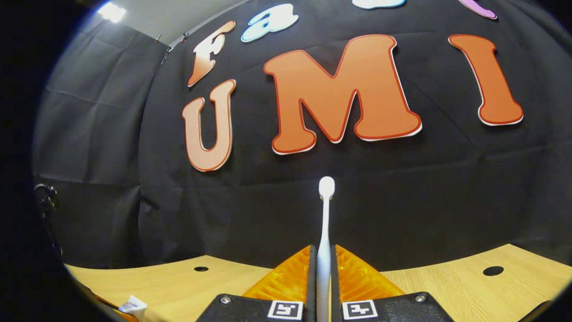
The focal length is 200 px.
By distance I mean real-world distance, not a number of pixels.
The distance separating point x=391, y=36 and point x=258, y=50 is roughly 37.4 centimeters.
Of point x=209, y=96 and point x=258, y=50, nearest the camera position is point x=258, y=50.
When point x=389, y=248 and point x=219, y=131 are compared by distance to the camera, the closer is point x=389, y=248.
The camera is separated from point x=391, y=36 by 33.6 centimeters.
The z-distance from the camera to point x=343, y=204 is 42.9 centimeters.
